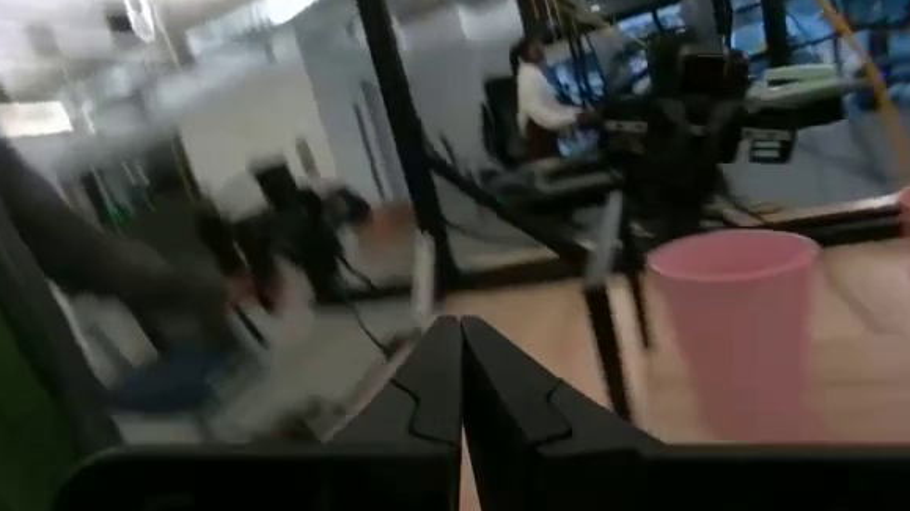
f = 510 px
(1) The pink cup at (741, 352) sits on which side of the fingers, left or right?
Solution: right
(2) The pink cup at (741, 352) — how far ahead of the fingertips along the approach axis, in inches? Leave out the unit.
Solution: 6
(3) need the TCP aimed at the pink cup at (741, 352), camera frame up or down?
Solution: down
